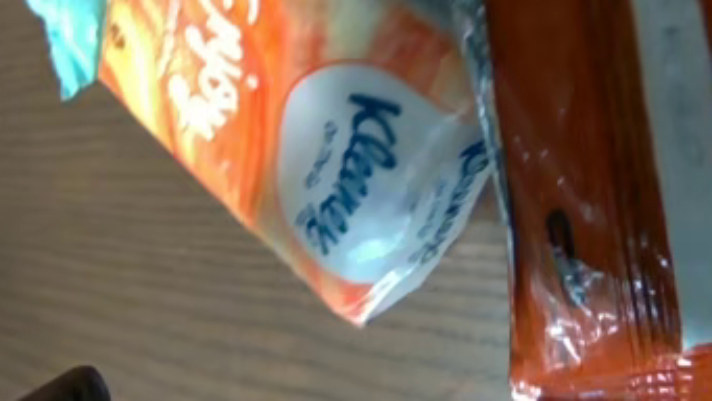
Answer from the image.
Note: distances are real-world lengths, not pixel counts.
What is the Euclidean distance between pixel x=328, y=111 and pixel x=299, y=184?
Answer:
14 millimetres
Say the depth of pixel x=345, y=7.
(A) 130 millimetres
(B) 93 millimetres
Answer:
(B) 93 millimetres
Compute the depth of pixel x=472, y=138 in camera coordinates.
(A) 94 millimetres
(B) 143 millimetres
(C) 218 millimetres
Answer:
(A) 94 millimetres
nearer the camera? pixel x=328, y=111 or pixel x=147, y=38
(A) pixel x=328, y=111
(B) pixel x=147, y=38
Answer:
(A) pixel x=328, y=111
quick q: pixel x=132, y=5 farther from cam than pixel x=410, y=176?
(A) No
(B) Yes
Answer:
(B) Yes
